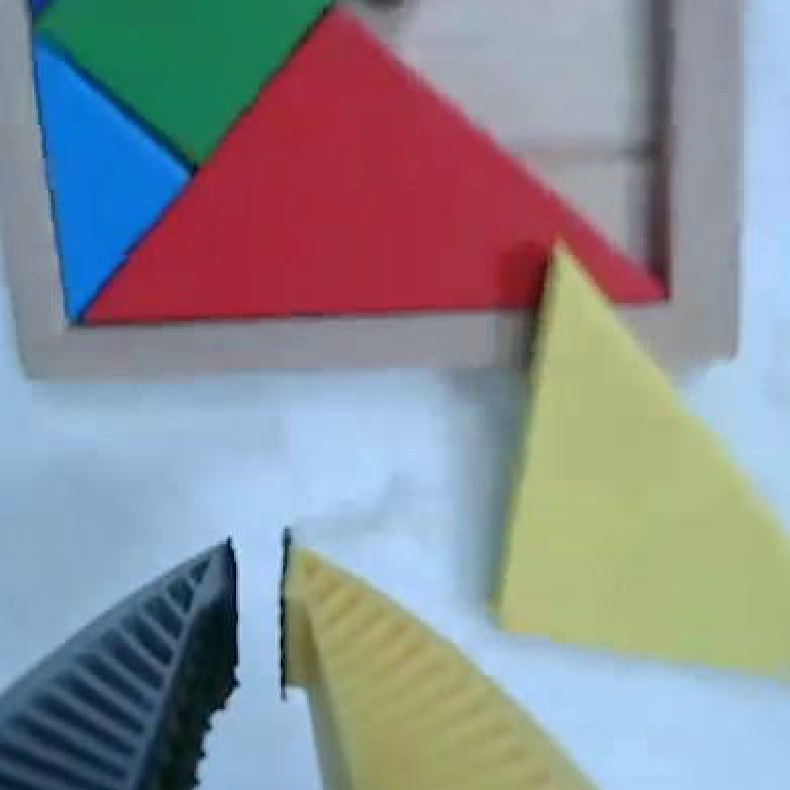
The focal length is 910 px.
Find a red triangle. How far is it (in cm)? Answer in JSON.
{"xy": [352, 199], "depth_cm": 15.7}
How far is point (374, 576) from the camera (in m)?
0.174
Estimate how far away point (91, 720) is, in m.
0.093
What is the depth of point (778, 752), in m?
0.163
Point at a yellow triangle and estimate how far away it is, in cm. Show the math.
Position in the image: (643, 548)
Endpoints: (525, 632), (737, 467)
Span in pixels = √((737 − 525)² + (632 − 467)²) = 269 px
Real span ≈ 4.6 cm
Distance from the camera = focal length × real span / span in pixels = 910 × 4.6 / 269 = 15.6 cm
